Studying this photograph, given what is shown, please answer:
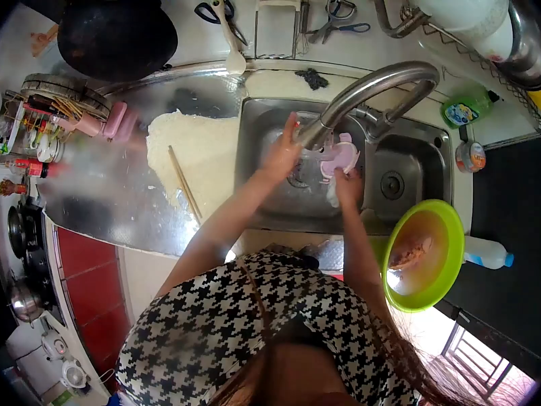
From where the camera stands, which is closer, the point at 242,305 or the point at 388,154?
the point at 242,305

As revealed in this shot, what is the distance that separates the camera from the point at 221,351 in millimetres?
173

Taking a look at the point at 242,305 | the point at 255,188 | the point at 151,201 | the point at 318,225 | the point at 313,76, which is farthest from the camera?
the point at 318,225

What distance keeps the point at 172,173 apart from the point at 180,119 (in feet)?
0.552

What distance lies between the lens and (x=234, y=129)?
551mm

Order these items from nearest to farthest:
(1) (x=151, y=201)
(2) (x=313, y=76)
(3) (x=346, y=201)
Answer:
(3) (x=346, y=201)
(2) (x=313, y=76)
(1) (x=151, y=201)

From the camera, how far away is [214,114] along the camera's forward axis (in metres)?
0.551

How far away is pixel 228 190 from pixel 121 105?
518 millimetres

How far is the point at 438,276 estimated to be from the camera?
0.456 m

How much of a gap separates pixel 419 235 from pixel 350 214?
0.816 feet

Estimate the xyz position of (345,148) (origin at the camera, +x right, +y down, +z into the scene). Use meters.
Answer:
(0.208, -0.152, 0.541)

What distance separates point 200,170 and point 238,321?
0.441 meters

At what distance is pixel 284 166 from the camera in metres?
0.428

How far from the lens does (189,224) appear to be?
56.2 cm

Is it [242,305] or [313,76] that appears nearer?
[242,305]

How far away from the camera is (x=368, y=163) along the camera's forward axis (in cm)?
57.9

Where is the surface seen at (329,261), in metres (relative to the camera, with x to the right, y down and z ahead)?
(0.163, 0.162, 0.542)

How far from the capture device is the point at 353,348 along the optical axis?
0.604ft

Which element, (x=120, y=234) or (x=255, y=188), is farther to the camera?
(x=120, y=234)

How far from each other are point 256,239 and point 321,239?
0.173 metres

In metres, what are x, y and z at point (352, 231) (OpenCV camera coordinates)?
(0.181, 0.063, 0.433)

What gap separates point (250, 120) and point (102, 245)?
4.546 ft

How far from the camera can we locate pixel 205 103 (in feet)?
1.817
